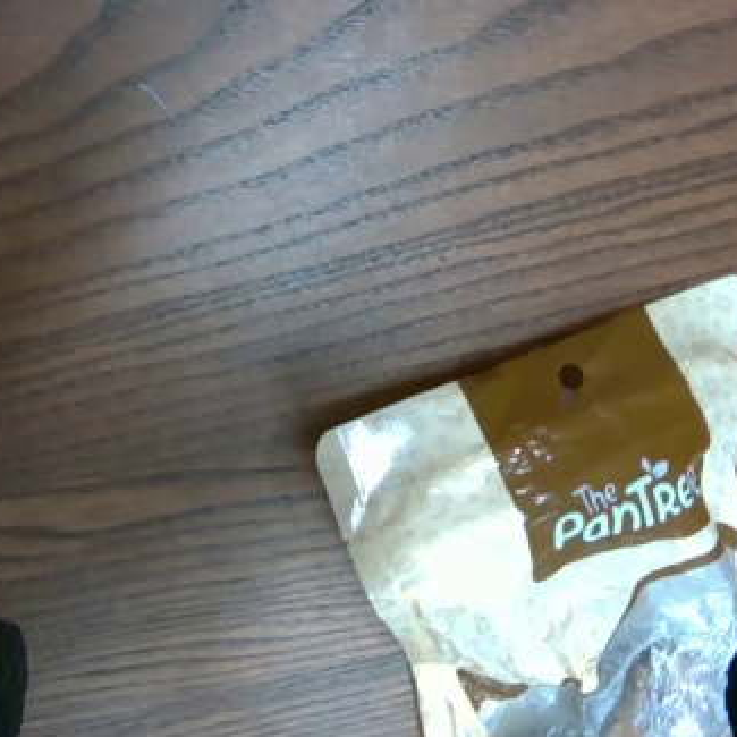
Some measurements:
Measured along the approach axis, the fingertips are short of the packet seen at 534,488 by 9.1 cm.
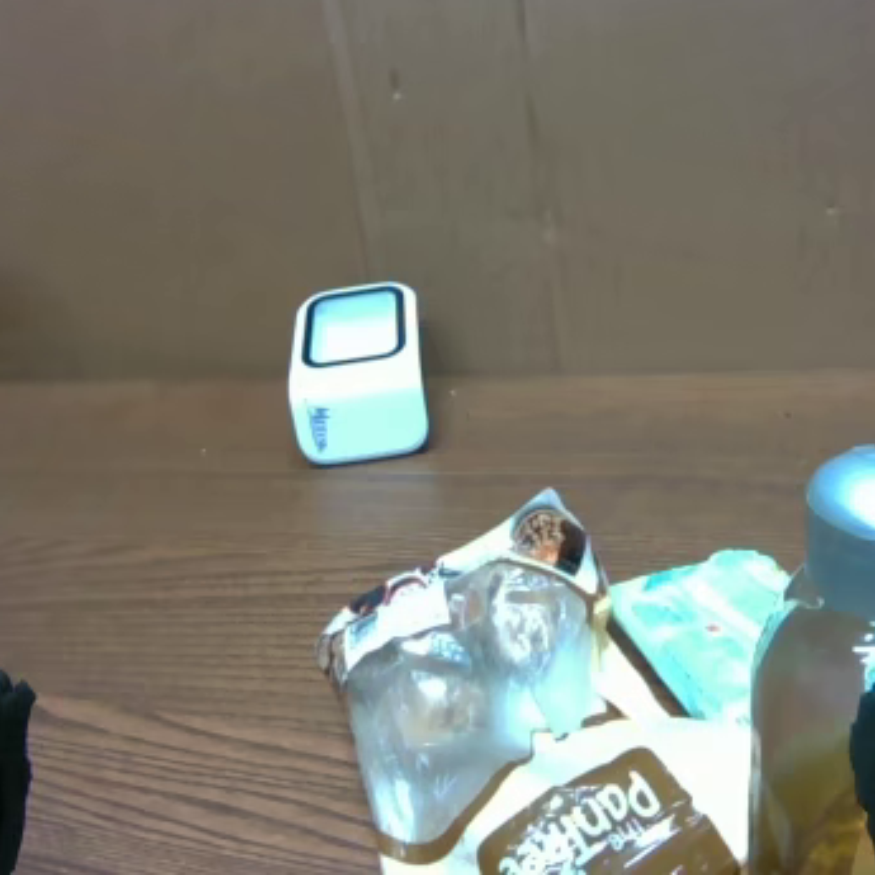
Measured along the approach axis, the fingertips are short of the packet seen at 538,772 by 12.5 cm.
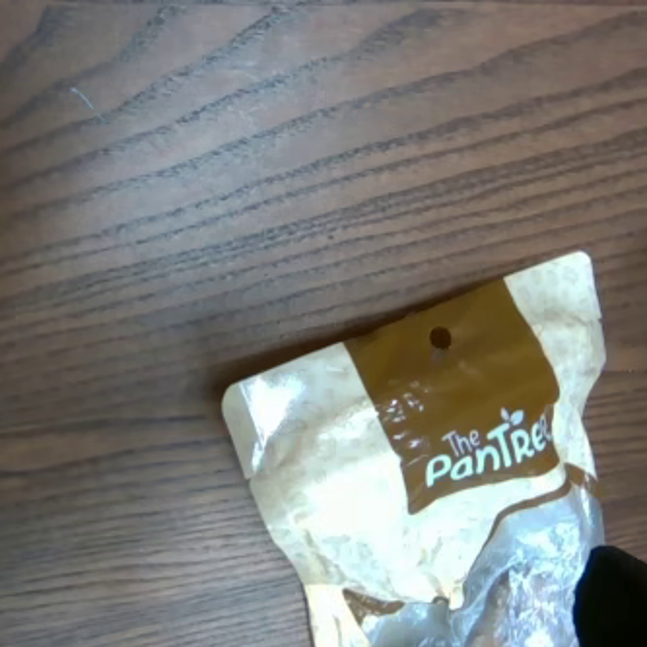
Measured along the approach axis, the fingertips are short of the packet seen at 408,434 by 9.1 cm.
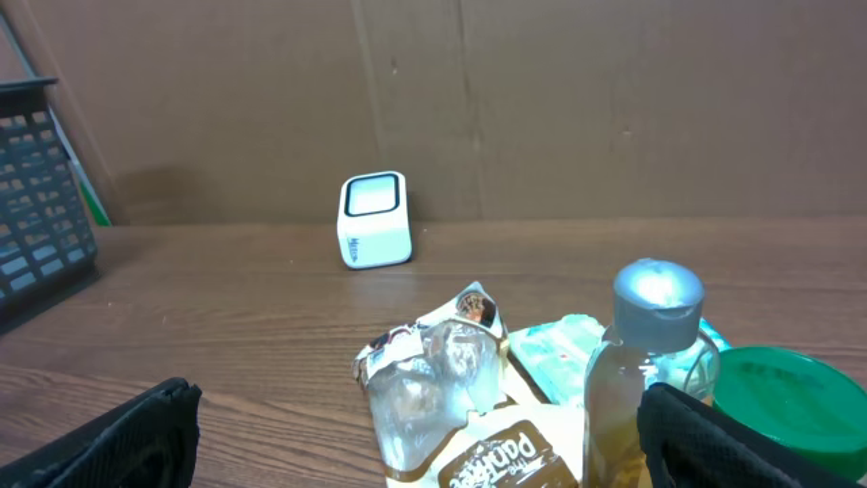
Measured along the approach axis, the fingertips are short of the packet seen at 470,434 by 12.4 cm.
